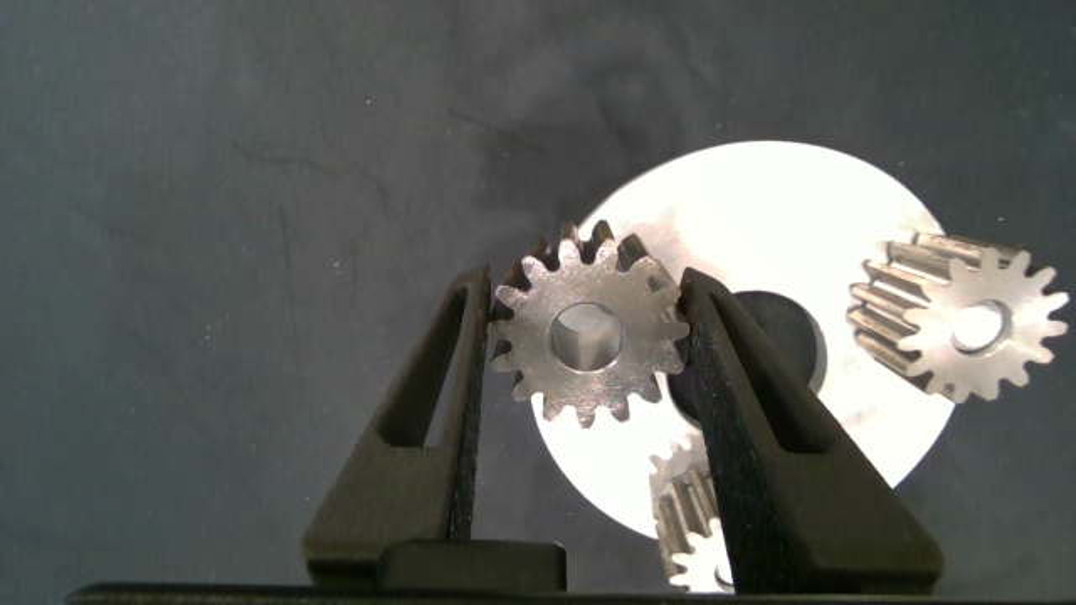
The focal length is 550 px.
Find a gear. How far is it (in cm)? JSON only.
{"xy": [950, 320], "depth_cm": 13.8}
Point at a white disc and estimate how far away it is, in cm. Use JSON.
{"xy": [770, 212], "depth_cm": 15.9}
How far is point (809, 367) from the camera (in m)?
0.178
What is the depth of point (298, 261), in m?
0.172
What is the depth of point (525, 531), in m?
0.198
